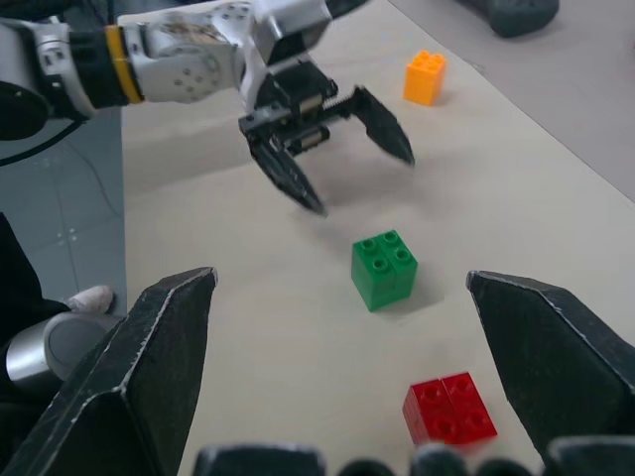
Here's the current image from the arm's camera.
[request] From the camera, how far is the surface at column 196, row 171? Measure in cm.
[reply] It's roughly 35.9 cm from the lens.
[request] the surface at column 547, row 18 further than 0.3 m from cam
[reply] Yes
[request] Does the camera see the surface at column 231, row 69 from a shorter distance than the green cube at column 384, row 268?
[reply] No
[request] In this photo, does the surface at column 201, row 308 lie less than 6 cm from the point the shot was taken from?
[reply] No
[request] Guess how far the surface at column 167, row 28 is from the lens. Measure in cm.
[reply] Around 29.8 cm.
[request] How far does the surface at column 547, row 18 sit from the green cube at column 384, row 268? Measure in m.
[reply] Around 0.449 m, point to point.
